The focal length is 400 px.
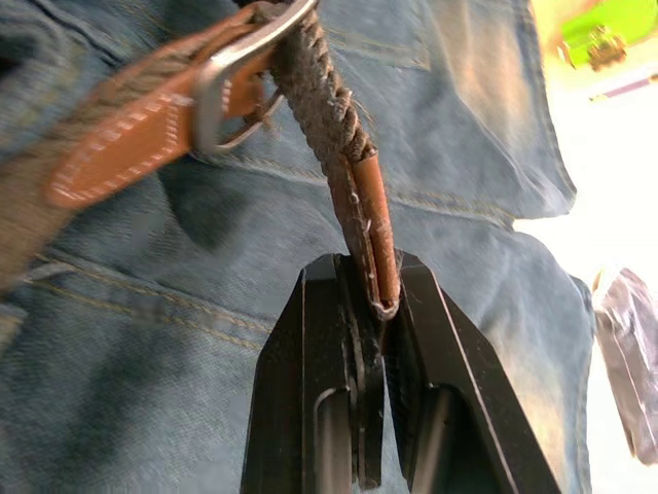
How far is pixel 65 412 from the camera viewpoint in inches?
4.07

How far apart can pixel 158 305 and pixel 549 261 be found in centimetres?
26.8

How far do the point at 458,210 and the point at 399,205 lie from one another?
0.044 metres

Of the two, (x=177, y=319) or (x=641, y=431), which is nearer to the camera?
(x=177, y=319)

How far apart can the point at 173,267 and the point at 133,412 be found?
0.042 m

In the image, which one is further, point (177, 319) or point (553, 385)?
point (553, 385)

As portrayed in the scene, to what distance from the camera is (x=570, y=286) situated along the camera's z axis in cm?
30.4

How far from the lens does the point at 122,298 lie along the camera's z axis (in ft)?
0.379

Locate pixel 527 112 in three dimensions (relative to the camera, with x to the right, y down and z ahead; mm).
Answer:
(151, -95, 301)

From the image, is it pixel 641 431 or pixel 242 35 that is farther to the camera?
pixel 641 431

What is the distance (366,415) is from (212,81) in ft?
0.208

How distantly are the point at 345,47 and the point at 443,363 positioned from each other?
0.179 meters

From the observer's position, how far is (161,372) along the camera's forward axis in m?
0.117

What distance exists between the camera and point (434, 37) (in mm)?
239

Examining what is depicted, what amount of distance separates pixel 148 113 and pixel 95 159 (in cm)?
1.2

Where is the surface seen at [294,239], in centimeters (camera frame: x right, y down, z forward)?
(-1.2, 0.0, 14.8)

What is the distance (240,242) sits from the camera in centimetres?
13.6

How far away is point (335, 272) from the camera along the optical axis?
0.076 metres

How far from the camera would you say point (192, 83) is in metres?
0.072

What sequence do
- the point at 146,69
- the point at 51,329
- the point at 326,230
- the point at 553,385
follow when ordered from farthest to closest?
the point at 553,385 → the point at 326,230 → the point at 51,329 → the point at 146,69

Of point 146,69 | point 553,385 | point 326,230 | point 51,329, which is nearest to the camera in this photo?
point 146,69

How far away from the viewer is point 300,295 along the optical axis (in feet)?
0.234

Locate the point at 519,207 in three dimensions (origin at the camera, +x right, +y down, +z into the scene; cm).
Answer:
(12.6, -2.1, 26.2)
